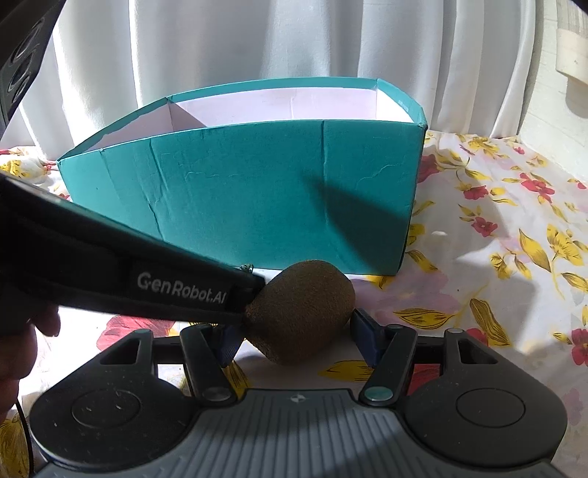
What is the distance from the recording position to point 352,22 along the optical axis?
0.988ft

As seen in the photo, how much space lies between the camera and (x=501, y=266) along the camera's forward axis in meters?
0.18

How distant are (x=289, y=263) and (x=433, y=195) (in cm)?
18.0

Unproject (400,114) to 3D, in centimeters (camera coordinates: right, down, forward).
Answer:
(8.9, -11.6, 20.6)

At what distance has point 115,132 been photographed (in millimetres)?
235

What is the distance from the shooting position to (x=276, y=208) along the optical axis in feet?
0.54

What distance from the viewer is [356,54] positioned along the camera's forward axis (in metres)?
0.34

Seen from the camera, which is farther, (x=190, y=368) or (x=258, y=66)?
(x=258, y=66)

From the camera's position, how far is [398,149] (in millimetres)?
130

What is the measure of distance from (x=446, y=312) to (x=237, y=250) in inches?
6.05

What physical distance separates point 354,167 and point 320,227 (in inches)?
1.81

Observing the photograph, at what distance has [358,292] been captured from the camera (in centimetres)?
18.3

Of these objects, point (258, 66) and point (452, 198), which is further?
point (258, 66)

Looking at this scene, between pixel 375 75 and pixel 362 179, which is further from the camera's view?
pixel 375 75

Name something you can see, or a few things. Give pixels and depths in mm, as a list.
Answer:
- floral tablecloth (515, 239): 207 mm
- box (257, 199): 162 mm
- brown kiwi (300, 313): 115 mm

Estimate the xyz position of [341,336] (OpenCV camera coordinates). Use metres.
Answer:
(0.027, 0.053, 0.157)

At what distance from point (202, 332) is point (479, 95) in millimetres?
575

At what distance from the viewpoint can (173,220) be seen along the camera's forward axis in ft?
0.60
